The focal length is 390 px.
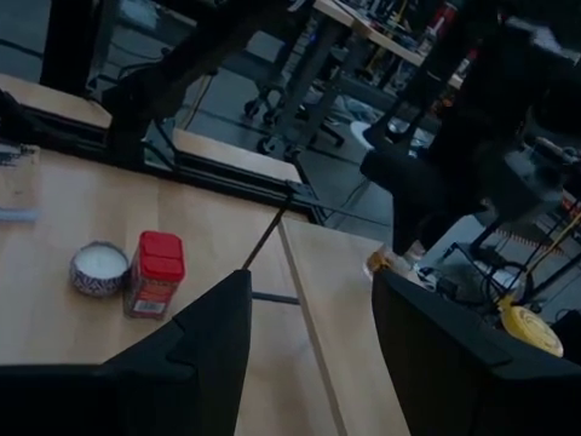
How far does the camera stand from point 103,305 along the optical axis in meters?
0.43

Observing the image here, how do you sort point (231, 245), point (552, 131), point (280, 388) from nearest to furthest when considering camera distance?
point (552, 131), point (280, 388), point (231, 245)

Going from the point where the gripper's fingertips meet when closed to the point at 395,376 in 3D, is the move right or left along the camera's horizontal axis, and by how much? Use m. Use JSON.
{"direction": "right", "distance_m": 0.018}

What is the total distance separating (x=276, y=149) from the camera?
9.230 feet

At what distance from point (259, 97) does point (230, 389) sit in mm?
3195

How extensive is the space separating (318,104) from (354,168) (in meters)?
0.80

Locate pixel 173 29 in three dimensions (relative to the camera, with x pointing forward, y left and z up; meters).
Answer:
(2.629, 0.794, 1.277)

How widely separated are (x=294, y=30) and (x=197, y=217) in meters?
2.55

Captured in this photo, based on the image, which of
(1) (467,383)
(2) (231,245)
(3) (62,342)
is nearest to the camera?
(1) (467,383)

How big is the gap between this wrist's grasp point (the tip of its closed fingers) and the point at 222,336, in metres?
0.04

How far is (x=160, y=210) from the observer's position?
23.70 inches

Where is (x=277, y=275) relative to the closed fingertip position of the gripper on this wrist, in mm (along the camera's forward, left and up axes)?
(518, 27, -73)

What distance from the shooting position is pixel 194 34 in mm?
485

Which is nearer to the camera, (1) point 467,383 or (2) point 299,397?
(1) point 467,383

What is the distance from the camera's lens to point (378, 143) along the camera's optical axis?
1865 millimetres

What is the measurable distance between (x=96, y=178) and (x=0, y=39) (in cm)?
233.3

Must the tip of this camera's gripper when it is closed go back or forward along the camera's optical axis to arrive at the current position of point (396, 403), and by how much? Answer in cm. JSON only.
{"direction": "forward", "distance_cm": 23.2}

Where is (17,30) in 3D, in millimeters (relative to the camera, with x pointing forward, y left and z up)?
(2360, 1696, 1162)

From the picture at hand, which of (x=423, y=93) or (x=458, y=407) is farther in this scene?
(x=423, y=93)

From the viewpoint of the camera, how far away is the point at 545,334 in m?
0.32

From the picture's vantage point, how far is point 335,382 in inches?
12.83

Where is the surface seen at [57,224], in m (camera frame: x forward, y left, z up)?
(0.485, 0.296, -0.008)

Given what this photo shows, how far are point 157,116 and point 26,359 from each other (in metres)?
0.36

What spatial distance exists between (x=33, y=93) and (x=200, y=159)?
0.30 meters

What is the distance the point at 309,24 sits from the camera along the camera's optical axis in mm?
2747

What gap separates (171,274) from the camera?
0.41m

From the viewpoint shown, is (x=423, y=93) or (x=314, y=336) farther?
(x=423, y=93)
